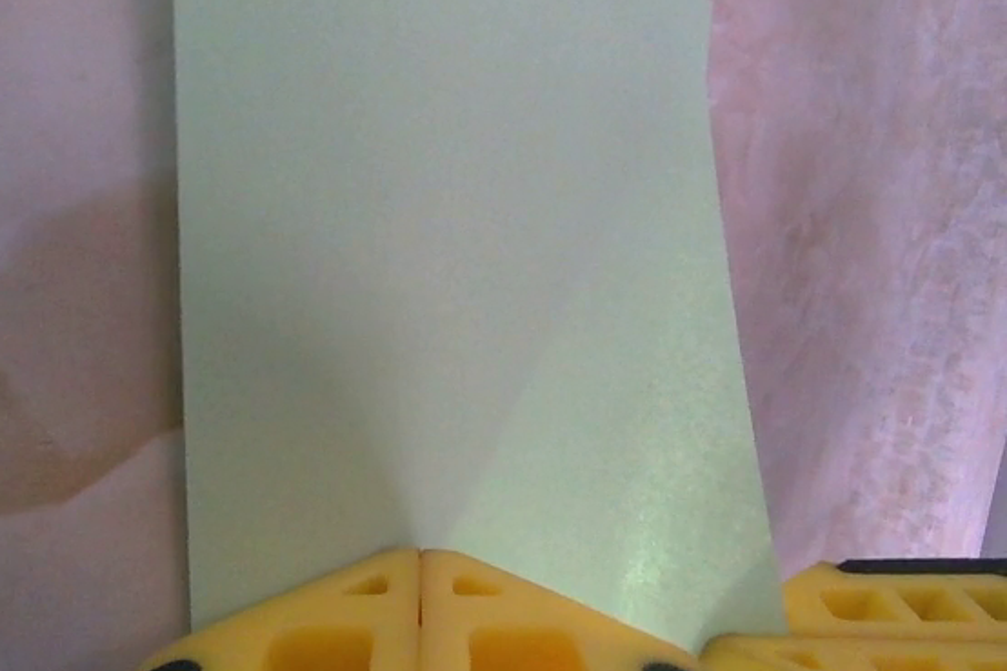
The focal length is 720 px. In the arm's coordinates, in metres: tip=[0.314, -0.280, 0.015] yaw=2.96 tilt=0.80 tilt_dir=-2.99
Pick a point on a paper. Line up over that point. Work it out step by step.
Paper: at (458, 333)
Spot straight below the gripper: (408, 580)
Error right in the picture ≈ 0.008 m
Error up in the picture ≈ 0.033 m
Picture right, in the arm's axes = (cos(yaw), sin(yaw)) = (cos(2.96), sin(2.96)) = (-0.984, 0.181)
Picture up, in the arm's axes = (-sin(yaw), cos(yaw)) = (-0.181, -0.984)
Move = error right * picture right + error up * picture up = 0.008 * (-0.984, 0.181) + 0.033 * (-0.181, -0.984) = (-0.014, -0.031) m
Target = tip + move = (0.314, -0.280) + (-0.014, -0.031) = (0.300, -0.311) m
Length of the move = sqrt((-0.014)^2 + (-0.031)^2) = 0.034 m
Lined up already (within 0.02 m)? 0.034 >= 0.02, so no
